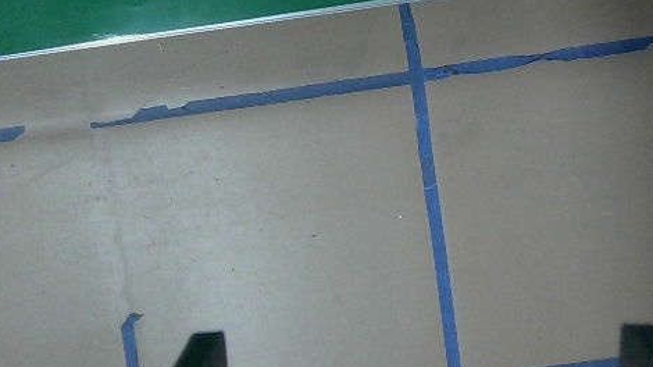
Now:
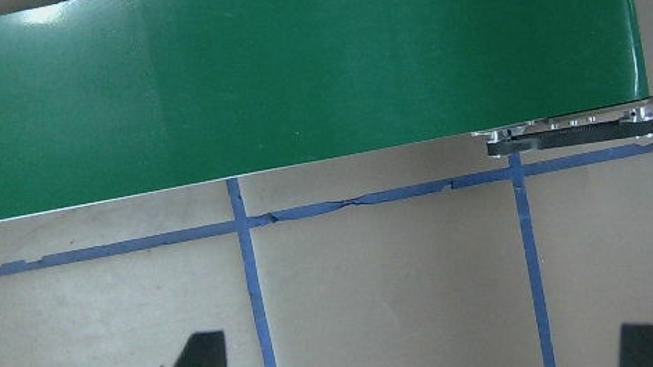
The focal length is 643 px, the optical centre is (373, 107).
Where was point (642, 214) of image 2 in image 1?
out of view
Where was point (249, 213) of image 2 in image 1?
[426, 64]
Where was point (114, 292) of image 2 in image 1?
[266, 147]
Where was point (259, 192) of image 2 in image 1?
[438, 40]
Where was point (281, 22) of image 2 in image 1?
out of view
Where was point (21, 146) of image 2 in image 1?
out of view
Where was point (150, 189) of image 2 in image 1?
[345, 3]
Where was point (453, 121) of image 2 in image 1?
out of view
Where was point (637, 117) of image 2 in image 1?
out of view
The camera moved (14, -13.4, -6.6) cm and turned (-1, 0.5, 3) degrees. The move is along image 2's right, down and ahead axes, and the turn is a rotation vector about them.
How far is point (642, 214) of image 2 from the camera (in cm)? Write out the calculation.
In image 1: out of view, so can't triangulate
Estimated depth ≈ 55.0 cm
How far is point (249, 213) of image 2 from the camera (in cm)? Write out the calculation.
In image 1: (426, 64)
Lens distortion: small
Corrected for the turn = (426, 64) rotated by (1, -0.5, -3) degrees = (418, 50)
Parallax in x = 418 - 249 = 169 px
Pixels from centre = 418 - 373 = 45 px
Depth = (focal length × move right - pixels from centre × move ahead) / parallax = (643 × 14 - 45 × (-6.6)) / 169 = (9002 - (-297)) / 169 = 9299 / 169 = 55.0 cm
